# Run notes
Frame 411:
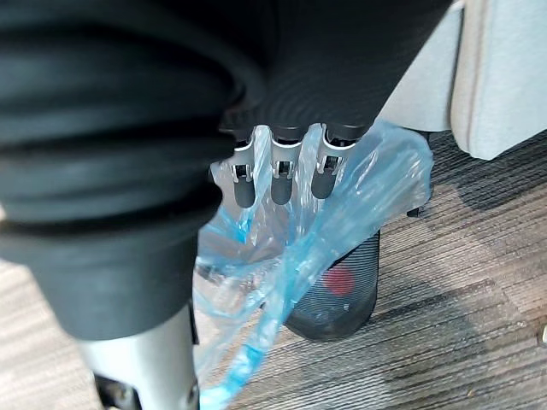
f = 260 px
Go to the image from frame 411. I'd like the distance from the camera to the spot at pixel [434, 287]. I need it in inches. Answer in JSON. {"result_in": 18.6}
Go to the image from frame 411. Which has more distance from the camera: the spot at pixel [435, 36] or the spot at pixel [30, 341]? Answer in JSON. {"result": "spot at pixel [30, 341]"}
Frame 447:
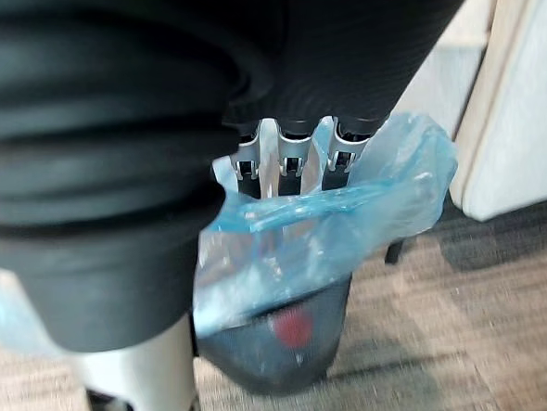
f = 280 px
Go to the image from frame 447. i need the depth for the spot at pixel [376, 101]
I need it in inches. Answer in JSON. {"result_in": 2.8}
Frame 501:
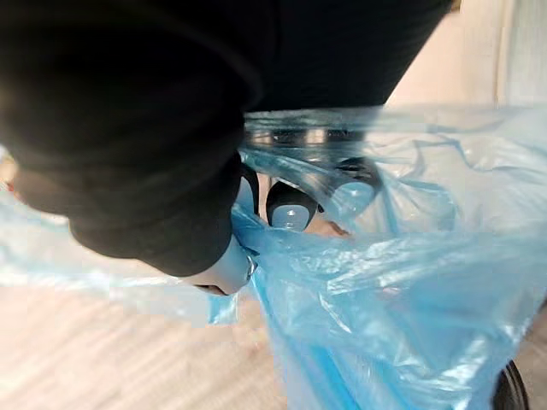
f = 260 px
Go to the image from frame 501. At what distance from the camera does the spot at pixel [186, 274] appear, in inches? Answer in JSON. {"result_in": 3.4}
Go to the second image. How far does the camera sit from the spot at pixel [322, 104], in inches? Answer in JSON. {"result_in": 2.9}
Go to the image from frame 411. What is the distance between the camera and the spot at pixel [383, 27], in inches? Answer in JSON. {"result_in": 2.0}
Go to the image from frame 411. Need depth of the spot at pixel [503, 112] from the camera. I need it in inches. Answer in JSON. {"result_in": 11.0}
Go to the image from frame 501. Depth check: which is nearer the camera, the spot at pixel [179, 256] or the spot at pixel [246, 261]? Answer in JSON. {"result": "spot at pixel [179, 256]"}
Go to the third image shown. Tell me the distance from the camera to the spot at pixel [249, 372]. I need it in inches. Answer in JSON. {"result_in": 22.6}
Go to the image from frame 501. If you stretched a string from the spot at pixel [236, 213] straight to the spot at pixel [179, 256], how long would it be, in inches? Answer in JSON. {"result_in": 1.3}
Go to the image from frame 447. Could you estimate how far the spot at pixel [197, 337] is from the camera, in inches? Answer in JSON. {"result_in": 6.8}
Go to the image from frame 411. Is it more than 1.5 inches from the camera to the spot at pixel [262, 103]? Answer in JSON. {"result": true}
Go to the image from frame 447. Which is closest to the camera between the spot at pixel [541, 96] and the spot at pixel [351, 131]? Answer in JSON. {"result": "spot at pixel [351, 131]"}
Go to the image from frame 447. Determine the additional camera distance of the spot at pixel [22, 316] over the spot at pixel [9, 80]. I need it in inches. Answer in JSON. {"result_in": 4.7}
